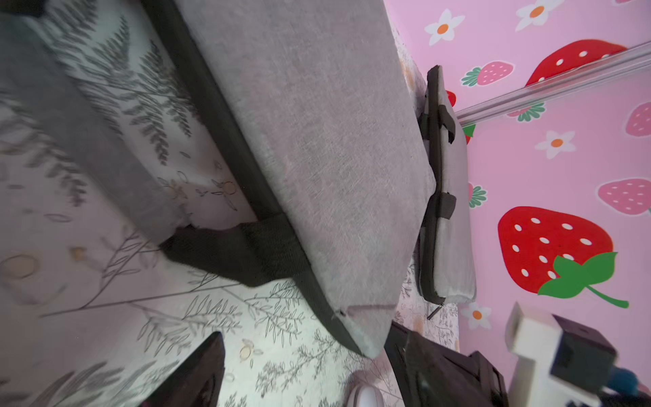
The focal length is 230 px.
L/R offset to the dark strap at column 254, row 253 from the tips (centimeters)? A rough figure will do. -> Left by 3 centimeters.
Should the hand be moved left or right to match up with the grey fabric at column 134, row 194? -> Left.
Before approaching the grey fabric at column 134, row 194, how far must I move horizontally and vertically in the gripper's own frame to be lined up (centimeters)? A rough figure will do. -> Left by 9 centimeters, up by 5 centimeters.
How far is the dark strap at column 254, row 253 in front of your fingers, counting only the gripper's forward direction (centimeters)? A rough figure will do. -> Roughly 3 centimeters.
